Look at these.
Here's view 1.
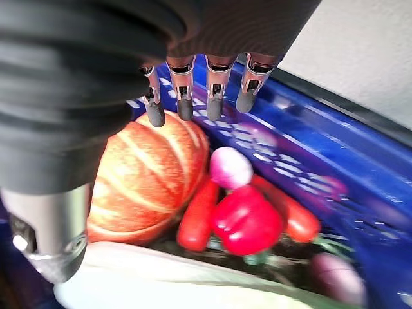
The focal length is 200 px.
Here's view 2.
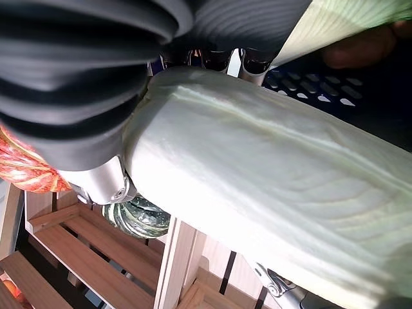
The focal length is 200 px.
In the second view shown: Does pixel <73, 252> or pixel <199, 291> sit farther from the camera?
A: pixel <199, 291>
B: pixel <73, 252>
B
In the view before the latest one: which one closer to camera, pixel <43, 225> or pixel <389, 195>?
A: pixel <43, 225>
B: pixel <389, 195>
A
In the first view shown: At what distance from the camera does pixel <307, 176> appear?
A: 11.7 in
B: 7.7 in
B
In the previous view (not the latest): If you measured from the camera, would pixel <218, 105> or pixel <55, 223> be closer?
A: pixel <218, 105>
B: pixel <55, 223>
B
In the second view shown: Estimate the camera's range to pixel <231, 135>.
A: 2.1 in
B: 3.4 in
B
